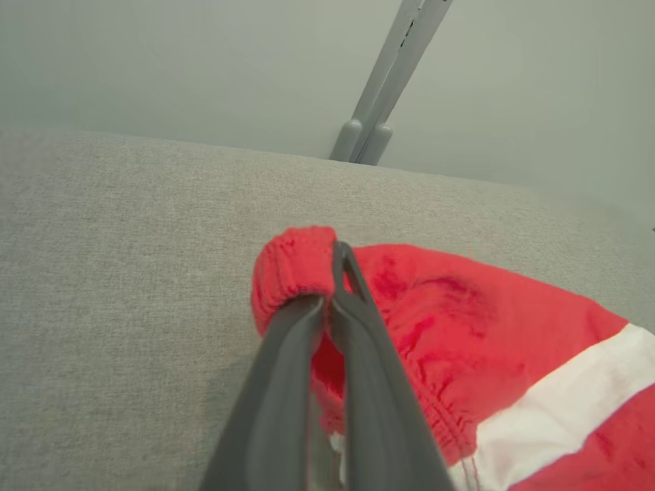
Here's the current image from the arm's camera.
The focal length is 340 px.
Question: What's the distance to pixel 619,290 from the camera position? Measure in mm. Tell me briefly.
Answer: The camera is separated from pixel 619,290 by 371 mm.

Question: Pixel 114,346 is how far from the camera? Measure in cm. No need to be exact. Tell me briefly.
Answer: The camera is separated from pixel 114,346 by 17 cm.

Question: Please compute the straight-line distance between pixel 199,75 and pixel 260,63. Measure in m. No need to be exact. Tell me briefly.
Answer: Straight-line distance, pixel 199,75 to pixel 260,63: 0.10 m.

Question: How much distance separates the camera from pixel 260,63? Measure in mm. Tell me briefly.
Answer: From where the picture was taken, pixel 260,63 is about 514 mm away.

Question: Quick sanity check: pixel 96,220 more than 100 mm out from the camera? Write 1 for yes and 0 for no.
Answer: 1

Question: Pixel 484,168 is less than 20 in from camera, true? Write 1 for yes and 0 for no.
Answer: 0

